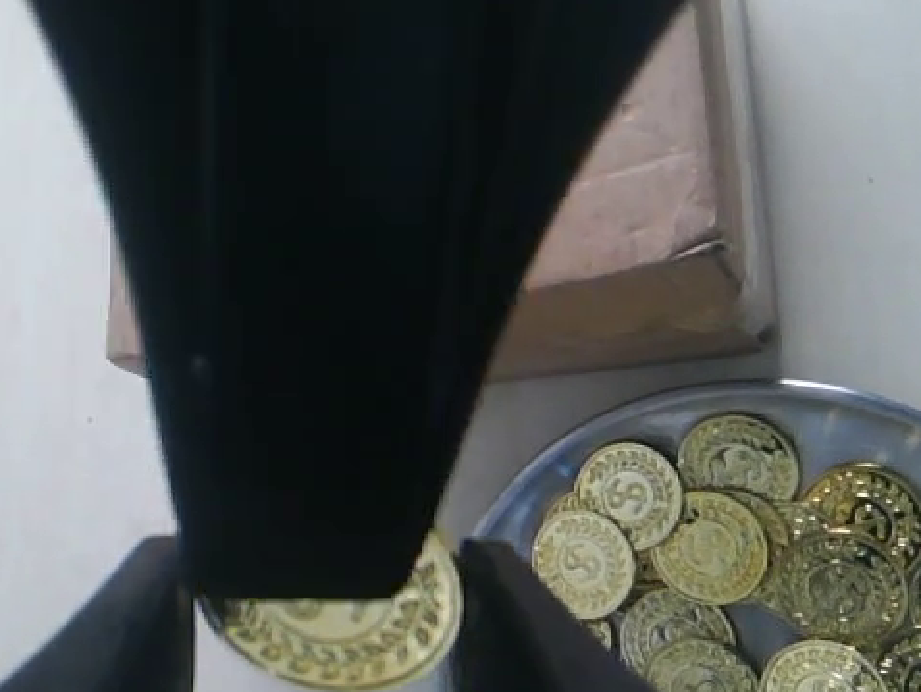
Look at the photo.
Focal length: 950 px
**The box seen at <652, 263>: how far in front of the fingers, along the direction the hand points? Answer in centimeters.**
Close to 11.4 cm.

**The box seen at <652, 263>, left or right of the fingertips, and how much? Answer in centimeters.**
It comes to 7.4 cm to the right.

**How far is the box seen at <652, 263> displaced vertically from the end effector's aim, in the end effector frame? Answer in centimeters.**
Go 1.4 cm up.

